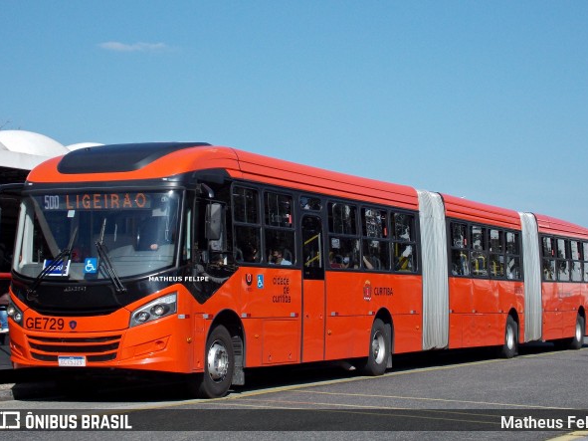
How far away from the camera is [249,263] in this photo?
14831mm

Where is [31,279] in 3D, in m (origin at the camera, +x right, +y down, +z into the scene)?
(-3.22, 0.72, 13.45)

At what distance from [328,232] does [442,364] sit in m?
6.08

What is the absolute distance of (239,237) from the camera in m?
14.6

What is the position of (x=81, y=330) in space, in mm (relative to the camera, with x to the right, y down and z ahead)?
(-2520, 1295, 12966)

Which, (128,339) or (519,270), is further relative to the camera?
(519,270)

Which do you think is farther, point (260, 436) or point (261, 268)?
point (261, 268)

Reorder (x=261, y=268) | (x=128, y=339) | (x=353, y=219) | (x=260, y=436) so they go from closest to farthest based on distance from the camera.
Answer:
1. (x=260, y=436)
2. (x=128, y=339)
3. (x=261, y=268)
4. (x=353, y=219)

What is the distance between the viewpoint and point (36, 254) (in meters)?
13.6

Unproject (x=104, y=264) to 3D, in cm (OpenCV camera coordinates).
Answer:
(-226, 52, 1307)

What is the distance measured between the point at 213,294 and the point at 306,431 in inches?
145

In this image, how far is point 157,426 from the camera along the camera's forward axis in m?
10.7

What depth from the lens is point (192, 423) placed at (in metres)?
11.0

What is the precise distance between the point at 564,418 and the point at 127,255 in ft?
17.7

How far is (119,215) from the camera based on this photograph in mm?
13331

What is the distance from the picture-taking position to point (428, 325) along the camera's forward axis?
2102cm

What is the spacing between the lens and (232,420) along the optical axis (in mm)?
11261

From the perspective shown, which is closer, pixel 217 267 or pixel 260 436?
pixel 260 436

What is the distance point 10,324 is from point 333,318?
560cm

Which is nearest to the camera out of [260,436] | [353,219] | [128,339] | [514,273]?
[260,436]

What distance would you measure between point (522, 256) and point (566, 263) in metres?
3.37

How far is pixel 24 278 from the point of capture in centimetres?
1355

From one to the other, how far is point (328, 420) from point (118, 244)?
353cm
